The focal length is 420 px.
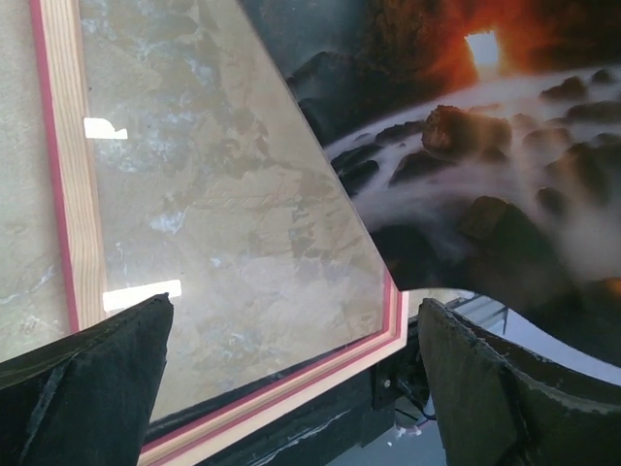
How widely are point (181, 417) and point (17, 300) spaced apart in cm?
14.4

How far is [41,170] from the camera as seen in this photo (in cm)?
22.3

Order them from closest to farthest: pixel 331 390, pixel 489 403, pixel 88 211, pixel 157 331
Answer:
pixel 489 403 → pixel 157 331 → pixel 88 211 → pixel 331 390

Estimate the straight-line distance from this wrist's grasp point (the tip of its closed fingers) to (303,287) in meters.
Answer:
0.228

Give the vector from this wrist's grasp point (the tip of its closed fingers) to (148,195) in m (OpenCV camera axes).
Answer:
(-0.097, -0.049, 0.118)

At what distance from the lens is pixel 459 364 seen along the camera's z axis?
0.105m

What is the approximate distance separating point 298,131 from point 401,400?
37.0 cm

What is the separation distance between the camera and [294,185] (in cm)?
35.0

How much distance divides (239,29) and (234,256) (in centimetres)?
16.3

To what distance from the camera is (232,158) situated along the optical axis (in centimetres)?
30.5

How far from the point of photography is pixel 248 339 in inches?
13.40

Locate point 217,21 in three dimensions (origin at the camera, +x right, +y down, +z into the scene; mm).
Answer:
(-62, -141, 280)

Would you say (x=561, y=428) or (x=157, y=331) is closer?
(x=561, y=428)

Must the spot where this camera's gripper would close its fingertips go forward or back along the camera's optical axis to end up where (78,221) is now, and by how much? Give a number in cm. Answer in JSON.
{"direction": "forward", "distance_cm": 9.1}

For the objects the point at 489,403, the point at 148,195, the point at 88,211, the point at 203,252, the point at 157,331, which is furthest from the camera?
the point at 203,252

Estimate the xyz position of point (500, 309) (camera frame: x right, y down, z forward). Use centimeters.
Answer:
(33.8, 13.6, 73.3)

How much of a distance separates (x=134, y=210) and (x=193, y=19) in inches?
5.03

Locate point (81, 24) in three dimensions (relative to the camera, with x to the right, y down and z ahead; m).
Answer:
(-0.124, -0.113, 0.227)

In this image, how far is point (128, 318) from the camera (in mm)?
116

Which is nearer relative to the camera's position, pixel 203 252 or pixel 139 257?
pixel 139 257

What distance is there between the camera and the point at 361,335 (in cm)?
44.8

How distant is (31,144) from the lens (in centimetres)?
21.8

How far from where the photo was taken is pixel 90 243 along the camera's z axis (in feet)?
0.807

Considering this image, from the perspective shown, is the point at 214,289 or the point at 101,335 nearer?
the point at 101,335

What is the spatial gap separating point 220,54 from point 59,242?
158 millimetres

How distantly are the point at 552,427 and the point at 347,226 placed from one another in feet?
1.123

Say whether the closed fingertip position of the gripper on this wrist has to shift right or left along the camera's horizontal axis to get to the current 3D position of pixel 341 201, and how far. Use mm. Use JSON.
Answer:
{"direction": "right", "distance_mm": 34}
